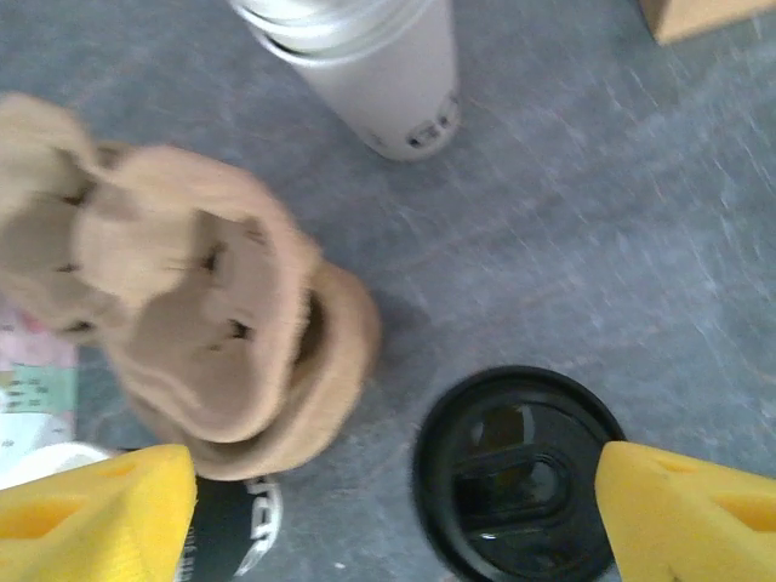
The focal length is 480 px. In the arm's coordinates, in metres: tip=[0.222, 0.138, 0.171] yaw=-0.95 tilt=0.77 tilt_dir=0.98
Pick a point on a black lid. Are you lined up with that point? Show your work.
Black lid: pixel (511, 443)
Where the gripper would land if it went straight down: (480, 437)
Gap right in the picture ≈ 0.012 m
Gap up in the picture ≈ -0.002 m
Picture right, in the arm's axes = (cos(yaw), sin(yaw)) = (cos(-0.95), sin(-0.95)) = (0.582, -0.813)
Picture up, in the arm's axes = (-sin(yaw), cos(yaw)) = (0.813, 0.582)
Move = gap right · picture right + gap up · picture up = 0.012 · (0.582, -0.813) + (-0.002) · (0.813, 0.582) = (0.005, -0.011) m
Target = tip + move = (0.222, 0.138) + (0.005, -0.011) = (0.227, 0.127) m
Distance to move = √(0.005² + (-0.011)²) = 0.012 m
Lined up (within 0.02 m)? 0.012 < 0.02, so yes
